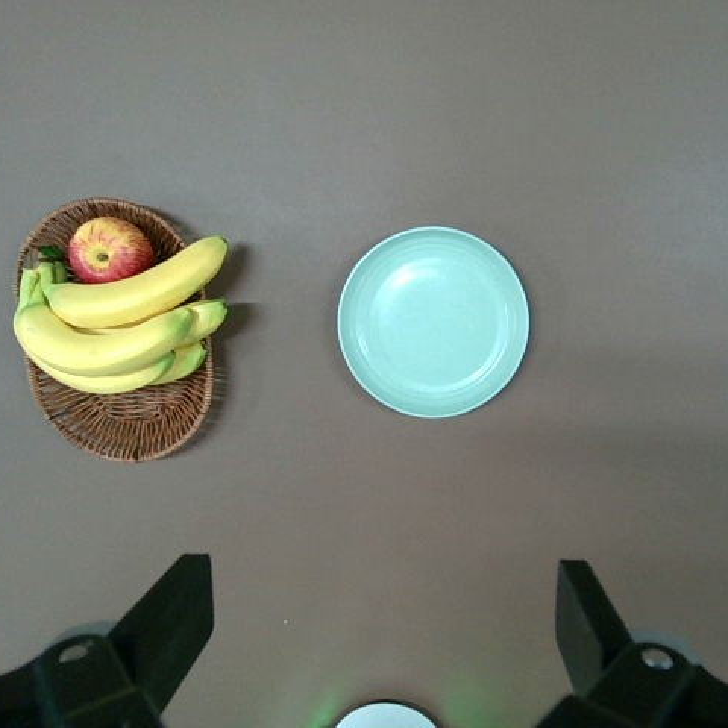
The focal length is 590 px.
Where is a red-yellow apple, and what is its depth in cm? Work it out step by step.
Pixel: (108, 249)
Edge pixels: (69, 262), (145, 236)
Size in the image = √((145 - 69)² + (262 - 236)²) = 80 px
Real size ≈ 7.5 cm
Distance = focal length · real size / size in the image = 590 · 7.5 / 80 = 55.3 cm
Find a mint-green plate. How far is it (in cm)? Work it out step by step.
Pixel: (433, 319)
Edge pixels: (338, 321), (528, 321)
Size in the image = 528 - 338 = 190 px
Real size ≈ 19.8 cm
Distance = focal length · real size / size in the image = 590 · 19.8 / 190 = 61.5 cm
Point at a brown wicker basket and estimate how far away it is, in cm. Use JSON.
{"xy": [138, 425], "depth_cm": 65.9}
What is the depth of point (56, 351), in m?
0.545
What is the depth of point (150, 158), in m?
0.618
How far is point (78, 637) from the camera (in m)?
0.108
